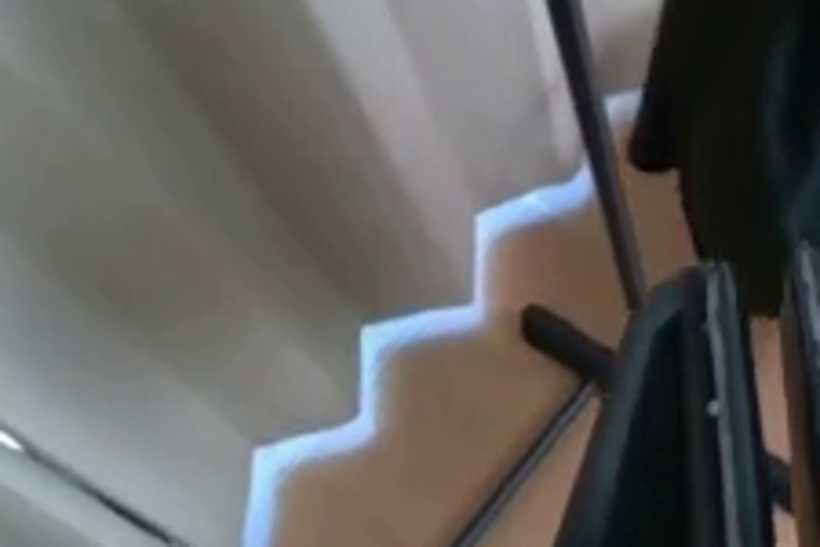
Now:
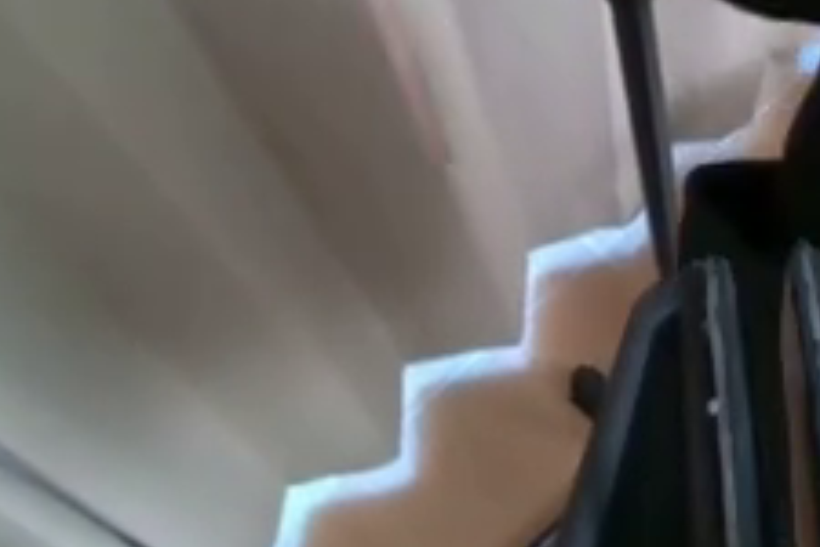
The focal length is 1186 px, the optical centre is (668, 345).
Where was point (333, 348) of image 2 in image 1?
[291, 314]
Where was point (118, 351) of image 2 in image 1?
[90, 323]
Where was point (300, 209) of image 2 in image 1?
[244, 168]
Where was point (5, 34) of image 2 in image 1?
out of view
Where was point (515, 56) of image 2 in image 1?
out of view
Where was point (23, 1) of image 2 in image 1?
out of view
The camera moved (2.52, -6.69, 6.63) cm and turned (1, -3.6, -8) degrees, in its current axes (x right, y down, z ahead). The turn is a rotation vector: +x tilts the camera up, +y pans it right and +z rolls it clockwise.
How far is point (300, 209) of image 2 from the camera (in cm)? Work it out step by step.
Same point in image 1: (244, 168)
Lens distortion: small
Corrected for the turn = (244, 168) rotated by (-1, 3.6, 8) degrees = (354, 141)
Shift in y = 141 − 209 = -68 px
Pixels from centre = 141 − 345 = -204 px
Depth = (focal length × move down − pixels from centre × move ahead) / shift = (1186 × (-6.69) − (-204) × 6.63) / (-68) = (-7934.34 − (-1352.52)) / (-68) = -6581.82 / (-68) = 96.8 cm
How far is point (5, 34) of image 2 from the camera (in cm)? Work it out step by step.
Same point in image 1: out of view, so can't triangulate
Estimated depth ≈ 70.3 cm
